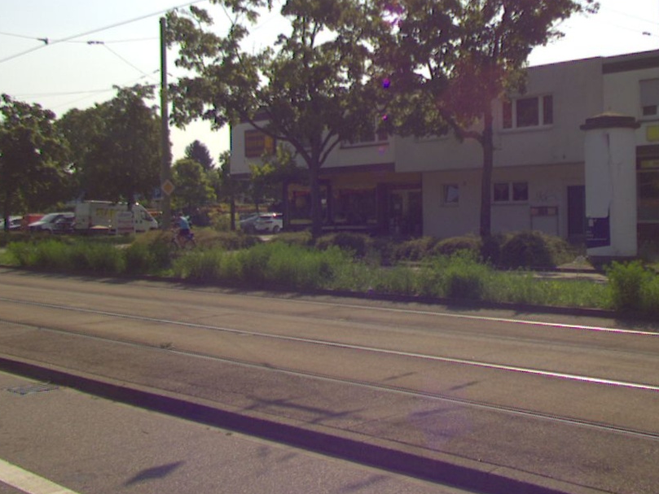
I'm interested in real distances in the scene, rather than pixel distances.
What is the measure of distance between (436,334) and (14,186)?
1732 inches

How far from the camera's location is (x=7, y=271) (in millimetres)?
24587

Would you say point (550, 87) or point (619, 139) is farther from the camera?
point (550, 87)

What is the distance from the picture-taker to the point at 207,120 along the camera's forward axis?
33049mm

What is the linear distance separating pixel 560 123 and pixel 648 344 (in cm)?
2261

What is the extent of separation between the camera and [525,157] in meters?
31.7

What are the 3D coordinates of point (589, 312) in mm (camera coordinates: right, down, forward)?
(3701, 910, 11447)

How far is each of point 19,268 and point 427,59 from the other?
538 inches

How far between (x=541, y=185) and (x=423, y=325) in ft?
77.9

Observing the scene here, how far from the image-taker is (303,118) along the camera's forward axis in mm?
29153

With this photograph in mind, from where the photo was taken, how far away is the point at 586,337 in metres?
9.80

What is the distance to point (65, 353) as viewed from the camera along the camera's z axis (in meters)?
9.43

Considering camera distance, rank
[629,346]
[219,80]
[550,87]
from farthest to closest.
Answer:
[550,87]
[219,80]
[629,346]

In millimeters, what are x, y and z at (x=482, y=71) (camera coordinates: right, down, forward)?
(5046, -5627, 26284)

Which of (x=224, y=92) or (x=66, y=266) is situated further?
(x=224, y=92)

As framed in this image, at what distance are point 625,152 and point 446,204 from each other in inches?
600

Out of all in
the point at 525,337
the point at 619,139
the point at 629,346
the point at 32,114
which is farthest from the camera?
the point at 32,114

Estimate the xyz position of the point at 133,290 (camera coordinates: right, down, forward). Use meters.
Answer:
(-4.29, 0.91, 18.12)

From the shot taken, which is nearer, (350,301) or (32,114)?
(350,301)

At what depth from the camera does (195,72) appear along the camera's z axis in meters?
33.0

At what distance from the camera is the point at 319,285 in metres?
15.5

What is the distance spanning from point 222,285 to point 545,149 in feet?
58.8

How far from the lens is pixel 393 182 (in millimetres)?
39261
